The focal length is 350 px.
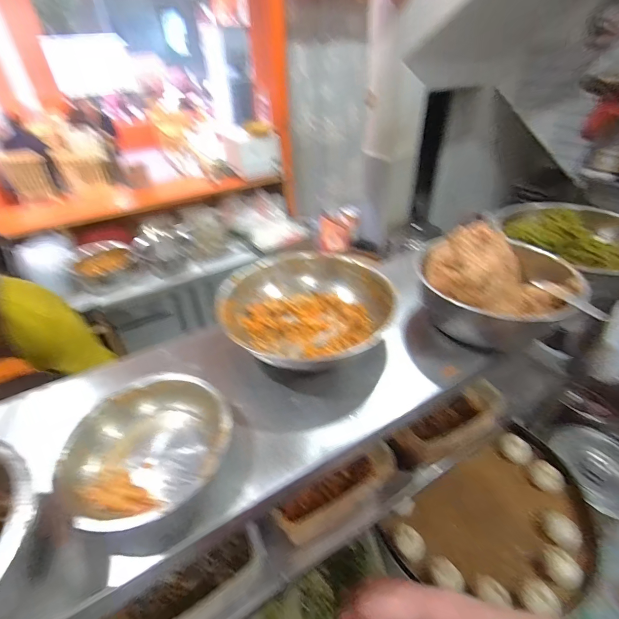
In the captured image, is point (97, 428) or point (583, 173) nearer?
point (97, 428)

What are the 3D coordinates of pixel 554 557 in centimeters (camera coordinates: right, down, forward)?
(43.2, 43.8, 61.1)

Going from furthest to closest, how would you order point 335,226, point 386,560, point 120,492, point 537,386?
point 335,226
point 537,386
point 386,560
point 120,492

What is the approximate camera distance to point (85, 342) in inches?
33.52

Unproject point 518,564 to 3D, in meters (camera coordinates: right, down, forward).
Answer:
(0.392, 0.479, 0.649)

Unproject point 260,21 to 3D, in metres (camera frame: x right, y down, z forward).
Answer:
(-0.225, -1.318, 1.582)

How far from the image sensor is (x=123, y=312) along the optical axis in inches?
63.08

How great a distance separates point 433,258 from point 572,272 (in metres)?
0.183

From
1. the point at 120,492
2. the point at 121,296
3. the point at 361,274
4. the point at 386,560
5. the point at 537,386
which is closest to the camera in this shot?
the point at 120,492

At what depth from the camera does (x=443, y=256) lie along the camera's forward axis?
516 mm

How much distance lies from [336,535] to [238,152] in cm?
179.7

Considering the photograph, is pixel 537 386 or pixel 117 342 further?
pixel 117 342

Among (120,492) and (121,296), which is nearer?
(120,492)

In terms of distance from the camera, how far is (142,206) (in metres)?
1.835

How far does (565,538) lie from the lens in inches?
24.92

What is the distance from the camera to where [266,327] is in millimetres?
537

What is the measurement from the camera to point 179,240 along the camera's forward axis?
1.636m

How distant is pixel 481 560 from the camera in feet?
2.168

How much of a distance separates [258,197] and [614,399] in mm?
1777

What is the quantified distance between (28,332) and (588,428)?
1460mm

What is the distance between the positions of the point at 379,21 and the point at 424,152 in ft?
3.667

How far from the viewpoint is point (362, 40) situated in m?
1.746

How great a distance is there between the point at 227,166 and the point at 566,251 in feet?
6.117
